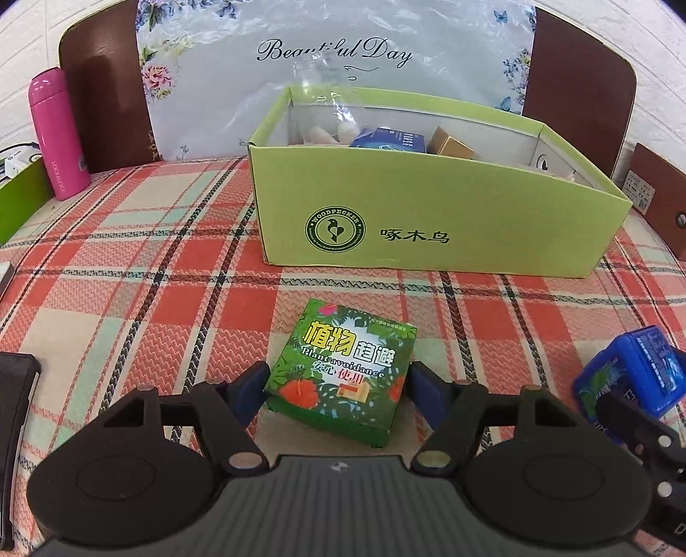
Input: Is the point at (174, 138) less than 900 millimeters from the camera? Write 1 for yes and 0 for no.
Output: 1
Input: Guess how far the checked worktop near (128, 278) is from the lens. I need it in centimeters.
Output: The checked worktop near (128, 278) sits about 20.4 centimeters away.
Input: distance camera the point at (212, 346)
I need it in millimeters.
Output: Around 172 millimeters.
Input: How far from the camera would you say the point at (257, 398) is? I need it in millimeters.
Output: The depth is 125 millimeters.
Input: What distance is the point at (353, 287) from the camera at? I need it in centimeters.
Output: The camera is 20.5 centimeters from the point at (353, 287).
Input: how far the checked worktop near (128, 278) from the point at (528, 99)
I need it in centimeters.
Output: The distance is about 47.4 centimeters.
